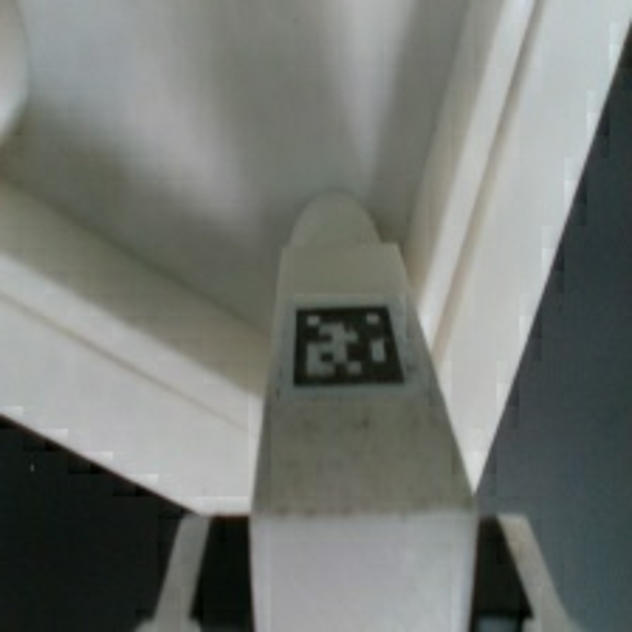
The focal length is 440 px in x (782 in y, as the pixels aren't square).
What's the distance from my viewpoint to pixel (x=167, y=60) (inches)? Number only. 5
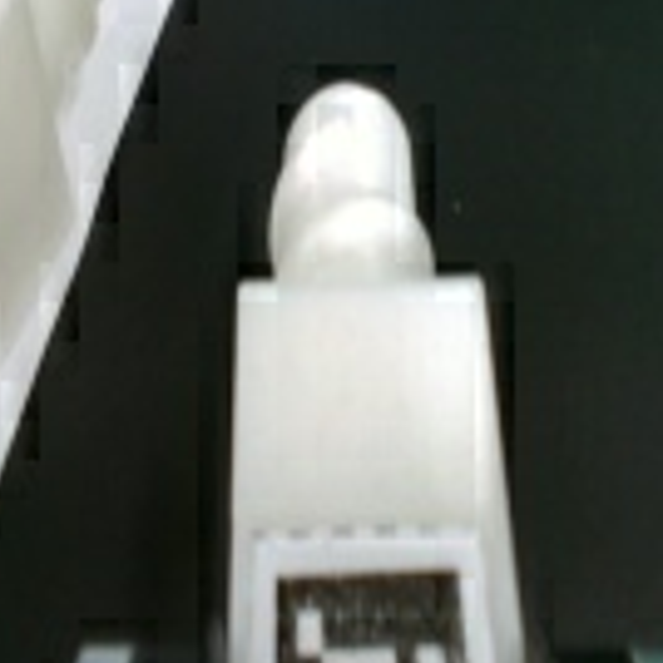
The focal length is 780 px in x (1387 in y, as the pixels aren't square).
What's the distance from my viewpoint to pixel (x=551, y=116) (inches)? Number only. 6
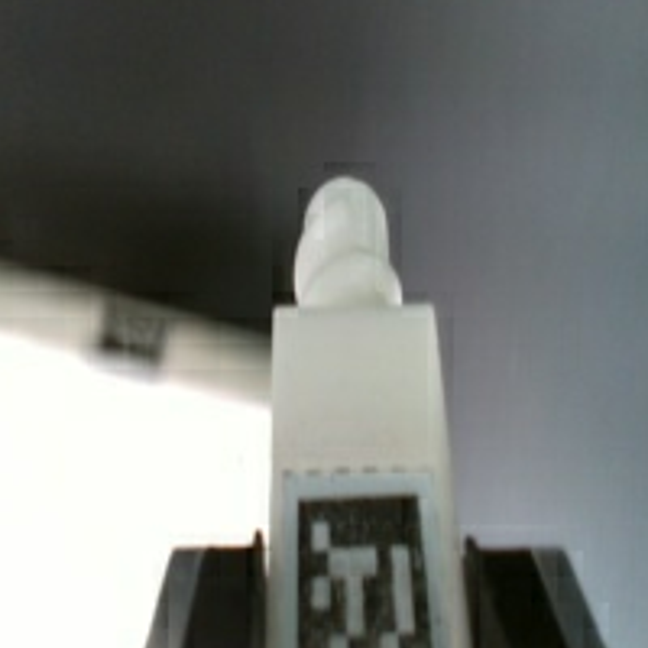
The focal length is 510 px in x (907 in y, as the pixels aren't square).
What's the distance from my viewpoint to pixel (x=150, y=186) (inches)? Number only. 7
